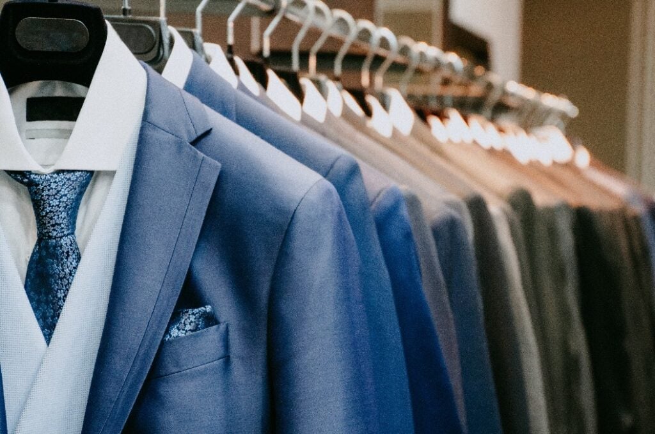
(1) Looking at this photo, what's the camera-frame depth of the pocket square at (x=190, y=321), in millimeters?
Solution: It's roughly 1240 millimeters from the lens.
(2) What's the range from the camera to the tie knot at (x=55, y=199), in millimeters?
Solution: The depth is 1288 millimeters.
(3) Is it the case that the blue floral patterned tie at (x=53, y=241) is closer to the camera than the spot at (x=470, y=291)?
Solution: yep
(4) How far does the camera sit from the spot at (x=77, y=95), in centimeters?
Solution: The camera is 138.4 centimeters from the spot at (x=77, y=95).
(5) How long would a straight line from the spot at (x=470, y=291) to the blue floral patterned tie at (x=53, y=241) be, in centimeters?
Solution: About 59.4 centimeters apart.
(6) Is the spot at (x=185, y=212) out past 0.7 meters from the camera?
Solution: yep
